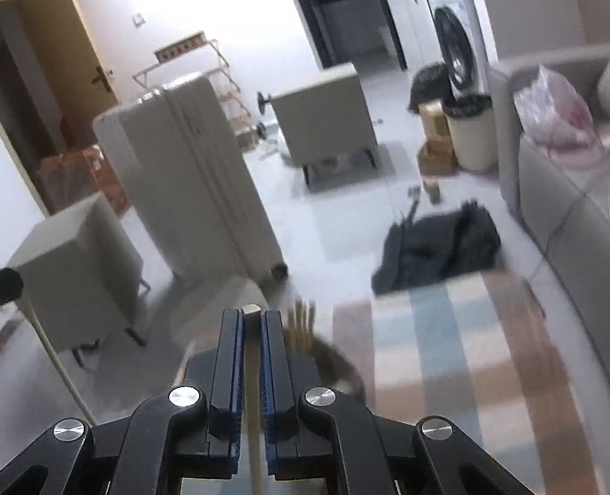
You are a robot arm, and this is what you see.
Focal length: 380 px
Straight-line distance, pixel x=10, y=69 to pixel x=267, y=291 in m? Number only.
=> 3.62
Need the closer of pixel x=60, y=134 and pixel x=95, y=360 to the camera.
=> pixel x=95, y=360
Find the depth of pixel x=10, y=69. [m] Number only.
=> 2.59
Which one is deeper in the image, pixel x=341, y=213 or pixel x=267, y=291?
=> pixel x=341, y=213
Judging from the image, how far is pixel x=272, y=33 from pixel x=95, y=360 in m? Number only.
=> 2.45
